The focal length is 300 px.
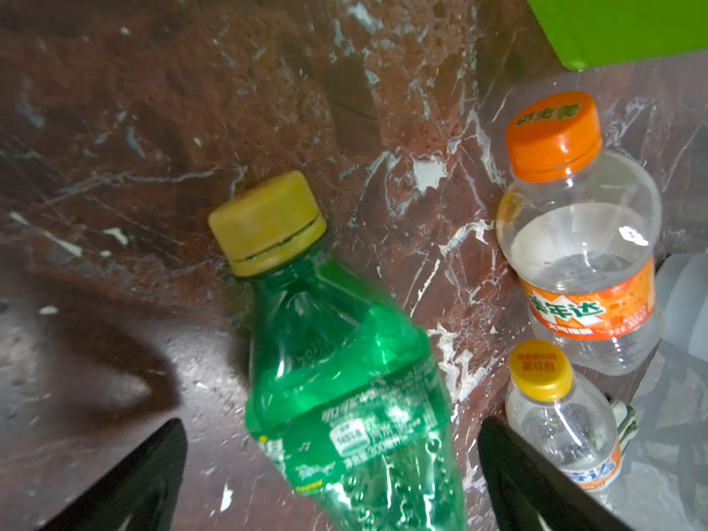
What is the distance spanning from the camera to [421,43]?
0.118 metres

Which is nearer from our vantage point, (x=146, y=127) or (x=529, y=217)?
(x=146, y=127)

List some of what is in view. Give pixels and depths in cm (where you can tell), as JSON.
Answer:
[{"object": "floor", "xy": [93, 137], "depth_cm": 7.1}, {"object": "smaller clear bottle", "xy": [562, 427]}, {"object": "green bottle", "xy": [323, 350]}, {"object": "bin", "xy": [644, 28], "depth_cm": 13.8}, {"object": "orange-capped bottle", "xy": [579, 257], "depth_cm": 13.3}]

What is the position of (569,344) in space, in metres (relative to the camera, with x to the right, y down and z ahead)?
(0.121, 0.042, 0.179)

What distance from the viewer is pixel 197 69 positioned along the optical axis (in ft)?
0.262

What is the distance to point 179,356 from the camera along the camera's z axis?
0.316 ft

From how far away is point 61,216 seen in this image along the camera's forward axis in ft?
0.234

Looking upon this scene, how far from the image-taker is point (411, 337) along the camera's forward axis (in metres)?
0.096

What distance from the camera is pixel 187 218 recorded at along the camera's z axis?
88mm

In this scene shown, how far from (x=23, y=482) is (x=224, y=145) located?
0.110 meters

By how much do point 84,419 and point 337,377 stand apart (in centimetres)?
7.9

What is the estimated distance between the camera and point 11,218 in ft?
0.217

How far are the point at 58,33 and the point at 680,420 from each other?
744 millimetres

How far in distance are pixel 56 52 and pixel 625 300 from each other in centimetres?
22.1

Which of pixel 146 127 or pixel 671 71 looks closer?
pixel 146 127

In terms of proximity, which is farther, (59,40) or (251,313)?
(251,313)

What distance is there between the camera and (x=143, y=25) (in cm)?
7.1

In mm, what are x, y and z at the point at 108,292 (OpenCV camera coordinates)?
(-71, 7, 81)
